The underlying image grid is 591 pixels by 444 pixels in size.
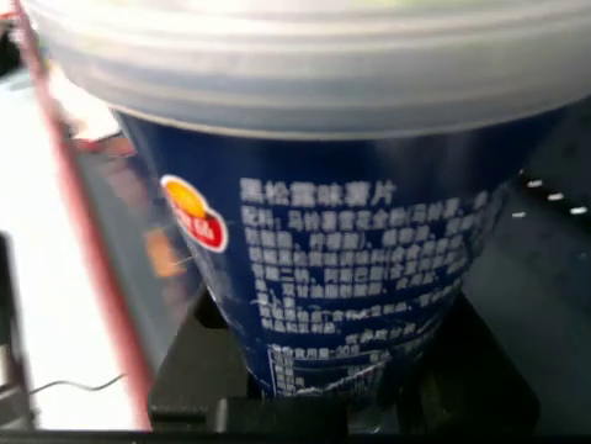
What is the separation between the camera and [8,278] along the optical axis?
1.656 feet

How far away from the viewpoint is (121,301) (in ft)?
1.101

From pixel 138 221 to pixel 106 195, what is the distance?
5.6 centimetres

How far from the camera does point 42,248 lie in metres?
0.532

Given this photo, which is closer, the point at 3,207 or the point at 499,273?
the point at 499,273

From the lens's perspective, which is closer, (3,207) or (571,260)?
(571,260)

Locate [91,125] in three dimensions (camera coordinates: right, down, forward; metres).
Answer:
(-0.246, -0.116, 0.476)

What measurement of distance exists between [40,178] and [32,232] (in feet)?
0.360

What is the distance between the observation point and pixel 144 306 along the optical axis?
0.330 m

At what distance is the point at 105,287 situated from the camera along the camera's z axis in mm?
345

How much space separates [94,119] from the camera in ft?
1.570

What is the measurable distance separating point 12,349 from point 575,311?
0.553 meters

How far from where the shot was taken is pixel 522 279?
0.324 metres

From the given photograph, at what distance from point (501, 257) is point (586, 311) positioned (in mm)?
68

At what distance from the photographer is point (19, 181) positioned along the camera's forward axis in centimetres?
61.4

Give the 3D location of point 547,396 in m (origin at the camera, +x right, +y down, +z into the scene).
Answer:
(0.167, 0.116, 0.271)
